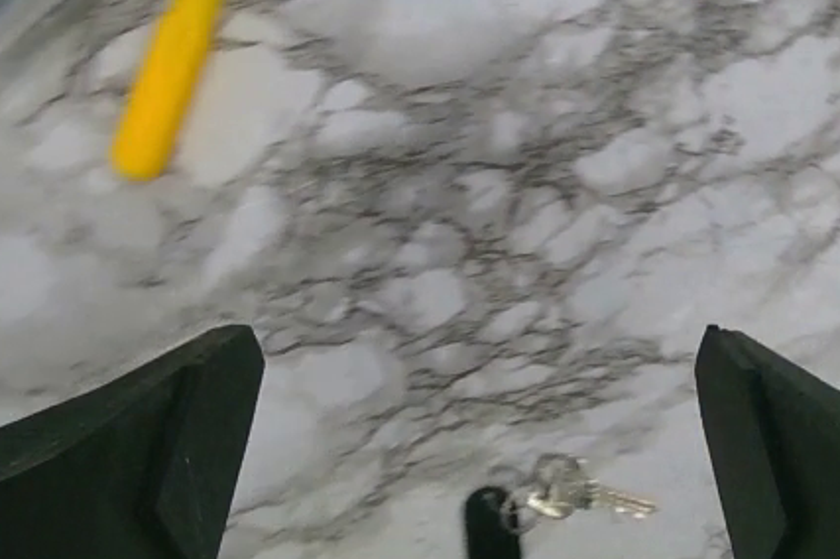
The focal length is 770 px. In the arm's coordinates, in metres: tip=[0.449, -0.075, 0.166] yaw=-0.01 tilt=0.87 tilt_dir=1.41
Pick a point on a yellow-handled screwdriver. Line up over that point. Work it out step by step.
Yellow-handled screwdriver: at (172, 63)
Spot straight below the gripper: (428, 291)
Error right in the image ≈ -0.087 m
Error up in the image ≈ 0.079 m
Image right, in the arm's axes = (cos(yaw), sin(yaw)) = (cos(-0.01), sin(-0.01)) = (1.000, -0.010)
Image up, in the arm's axes = (-sin(yaw), cos(yaw)) = (0.010, 1.000)
Move = error right × image right + error up × image up = -0.087 × (1.000, -0.010) + 0.079 × (0.010, 1.000) = (-0.086, 0.080) m
Target = tip + move = (0.449, -0.075) + (-0.086, 0.080) = (0.363, 0.005) m
Distance to move = √((-0.086)² + 0.080²) = 0.117 m
Lined up before the move (within 0.02 m)? 0.117 ≥ 0.02, so no
